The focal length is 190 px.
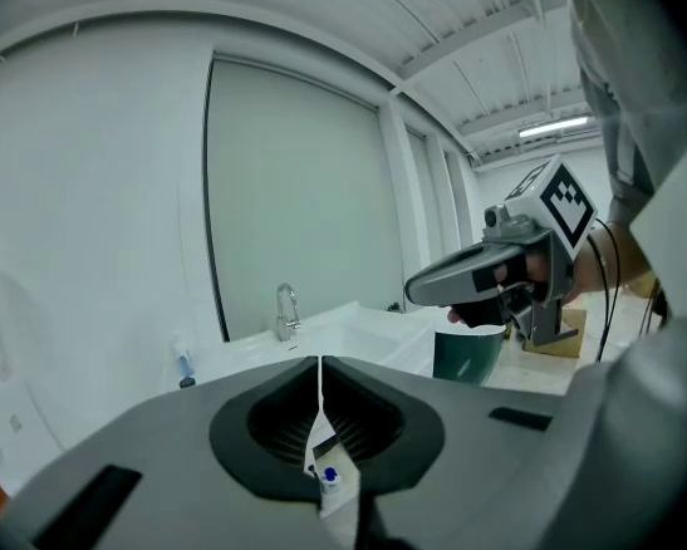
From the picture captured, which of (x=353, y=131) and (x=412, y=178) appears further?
(x=412, y=178)

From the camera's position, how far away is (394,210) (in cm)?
171.6

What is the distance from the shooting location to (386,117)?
1.591m

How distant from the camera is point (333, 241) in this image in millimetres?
1226

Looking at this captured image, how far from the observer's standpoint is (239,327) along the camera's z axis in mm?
835

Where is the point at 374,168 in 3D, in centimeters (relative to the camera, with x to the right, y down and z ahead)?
(29.6, -93.8, 155.0)

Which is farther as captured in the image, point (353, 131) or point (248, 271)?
point (353, 131)

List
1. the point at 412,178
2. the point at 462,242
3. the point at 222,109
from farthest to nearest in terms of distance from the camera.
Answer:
the point at 462,242
the point at 412,178
the point at 222,109

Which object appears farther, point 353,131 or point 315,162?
point 353,131

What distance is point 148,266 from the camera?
0.484 m

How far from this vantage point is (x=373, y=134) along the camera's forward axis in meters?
1.580

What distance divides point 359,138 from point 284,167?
0.871 meters

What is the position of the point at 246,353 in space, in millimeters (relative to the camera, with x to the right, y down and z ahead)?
(-385, 325, 679)

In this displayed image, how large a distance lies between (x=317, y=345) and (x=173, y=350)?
0.599 m

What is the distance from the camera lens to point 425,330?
0.746 metres

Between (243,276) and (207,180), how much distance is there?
1.711ft

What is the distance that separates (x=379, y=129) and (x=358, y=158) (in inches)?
24.99

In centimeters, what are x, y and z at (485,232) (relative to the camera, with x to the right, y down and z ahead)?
(16.4, -4.6, 19.2)

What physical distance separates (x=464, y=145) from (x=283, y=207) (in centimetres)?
372.2

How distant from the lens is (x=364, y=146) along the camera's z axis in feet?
4.849

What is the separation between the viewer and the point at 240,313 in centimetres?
84.1

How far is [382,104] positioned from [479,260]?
2.282 metres

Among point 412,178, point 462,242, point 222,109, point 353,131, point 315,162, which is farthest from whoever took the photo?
point 462,242
